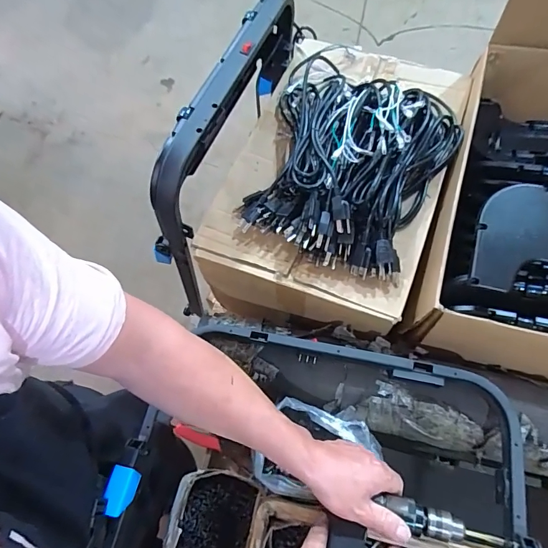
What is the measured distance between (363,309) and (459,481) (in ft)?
1.429

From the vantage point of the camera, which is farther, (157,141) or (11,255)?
(157,141)

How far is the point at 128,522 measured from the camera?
1.879 ft

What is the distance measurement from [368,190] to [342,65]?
36.2cm

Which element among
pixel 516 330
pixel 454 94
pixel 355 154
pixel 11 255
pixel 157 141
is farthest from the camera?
pixel 157 141

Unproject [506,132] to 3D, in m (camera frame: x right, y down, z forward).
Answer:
(0.465, -0.283, 0.812)

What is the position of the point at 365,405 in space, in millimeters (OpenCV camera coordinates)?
(135, 195, 601)

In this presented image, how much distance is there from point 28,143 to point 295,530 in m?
2.289

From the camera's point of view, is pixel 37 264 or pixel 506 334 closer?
pixel 37 264

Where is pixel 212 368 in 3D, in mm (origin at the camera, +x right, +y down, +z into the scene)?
(-70, 107, 457)

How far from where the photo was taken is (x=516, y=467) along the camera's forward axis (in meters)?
0.506

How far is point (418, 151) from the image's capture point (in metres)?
0.646

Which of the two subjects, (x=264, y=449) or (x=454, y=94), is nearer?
(x=264, y=449)

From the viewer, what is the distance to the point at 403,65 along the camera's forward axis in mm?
803

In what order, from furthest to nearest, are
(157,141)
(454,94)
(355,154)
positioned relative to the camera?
(157,141)
(454,94)
(355,154)

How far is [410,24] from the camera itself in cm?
232.7

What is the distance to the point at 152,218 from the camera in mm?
2096

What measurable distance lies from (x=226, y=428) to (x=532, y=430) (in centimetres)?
41.4

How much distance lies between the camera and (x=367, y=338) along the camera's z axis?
0.638 m

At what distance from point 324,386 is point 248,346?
13.1 cm

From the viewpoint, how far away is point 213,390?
45.1 cm

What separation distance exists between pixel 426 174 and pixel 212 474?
2.021 ft

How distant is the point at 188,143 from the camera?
572 mm
